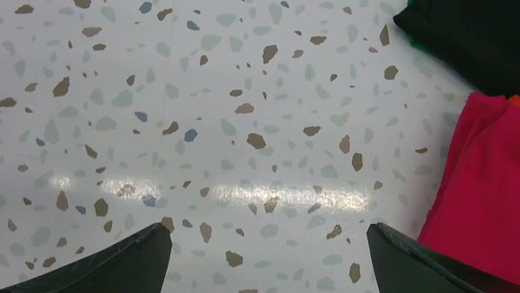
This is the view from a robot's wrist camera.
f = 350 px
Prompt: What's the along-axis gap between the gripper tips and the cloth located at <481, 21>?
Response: 28.2 centimeters

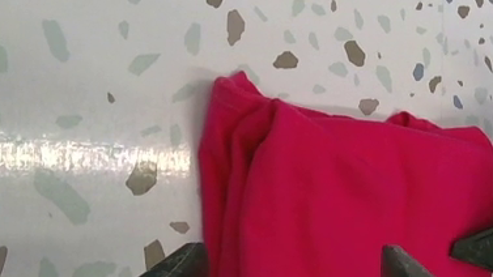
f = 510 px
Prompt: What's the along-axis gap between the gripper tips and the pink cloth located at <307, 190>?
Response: 10.1 centimeters

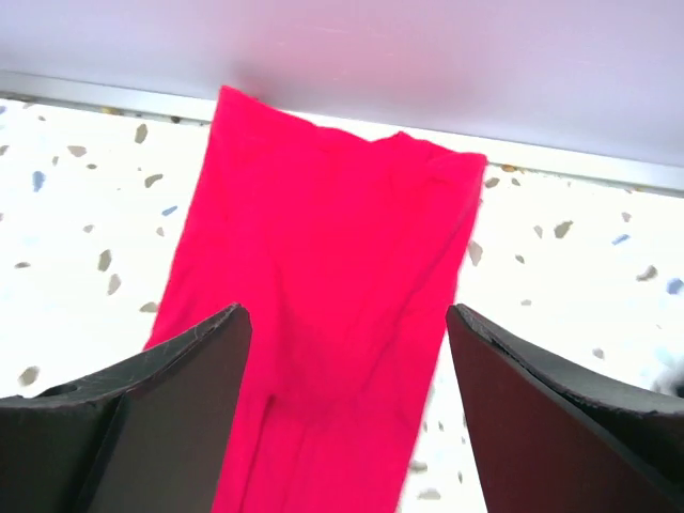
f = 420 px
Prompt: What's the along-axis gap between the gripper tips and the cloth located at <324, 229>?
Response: 16.1 centimeters

